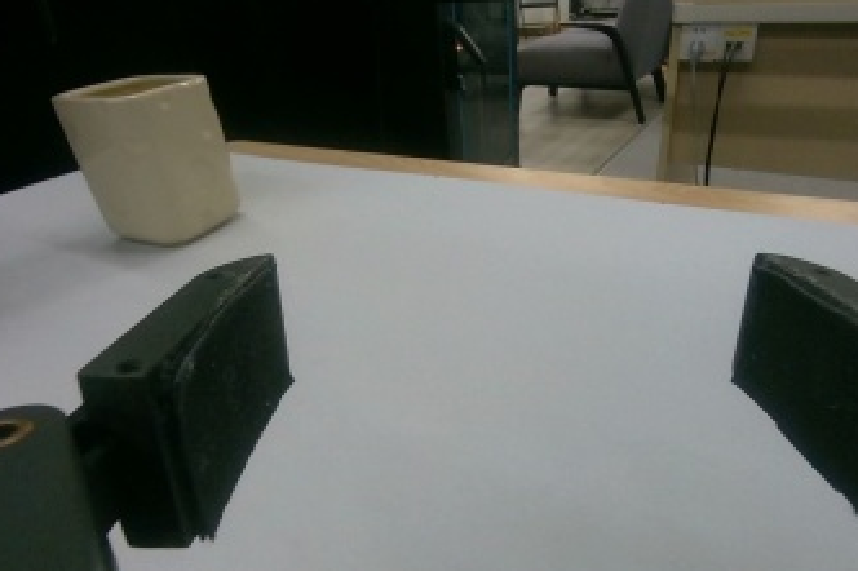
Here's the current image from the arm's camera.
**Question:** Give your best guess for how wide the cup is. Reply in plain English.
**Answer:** The span of the cup from edge to edge is 10.1 cm.

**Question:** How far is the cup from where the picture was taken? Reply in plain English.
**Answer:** The estimated depth of the cup from the camera is 37.8 cm.

